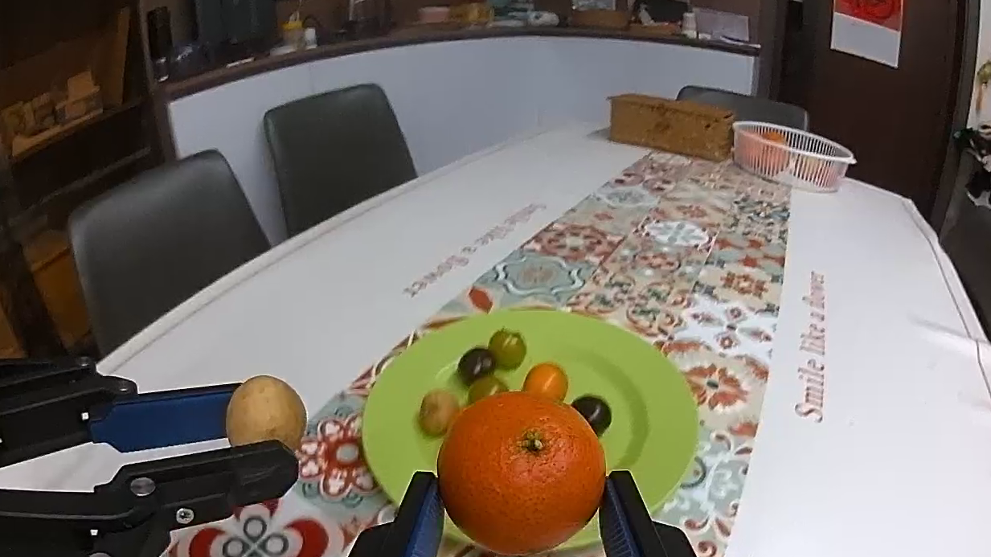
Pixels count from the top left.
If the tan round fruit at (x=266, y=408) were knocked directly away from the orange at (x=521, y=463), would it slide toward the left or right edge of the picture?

left

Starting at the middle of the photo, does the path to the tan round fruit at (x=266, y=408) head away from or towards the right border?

away from

